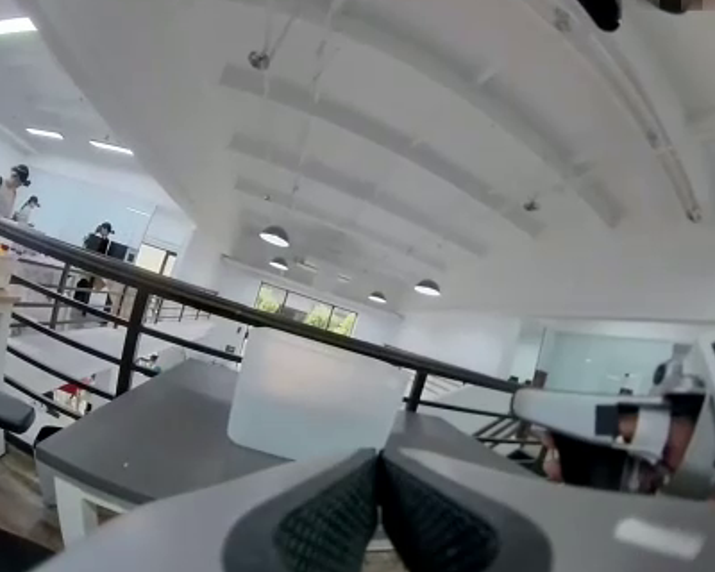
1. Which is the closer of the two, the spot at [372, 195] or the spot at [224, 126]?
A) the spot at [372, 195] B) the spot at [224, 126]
B) the spot at [224, 126]
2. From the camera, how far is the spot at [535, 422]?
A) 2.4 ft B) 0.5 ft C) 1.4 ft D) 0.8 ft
B) 0.5 ft
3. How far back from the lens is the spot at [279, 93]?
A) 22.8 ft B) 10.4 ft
B) 10.4 ft
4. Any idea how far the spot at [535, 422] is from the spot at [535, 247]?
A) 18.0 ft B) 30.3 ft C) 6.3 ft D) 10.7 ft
A) 18.0 ft
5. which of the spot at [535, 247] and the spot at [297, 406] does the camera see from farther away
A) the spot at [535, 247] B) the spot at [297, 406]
A) the spot at [535, 247]
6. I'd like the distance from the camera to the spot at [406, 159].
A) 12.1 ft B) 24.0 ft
A) 12.1 ft
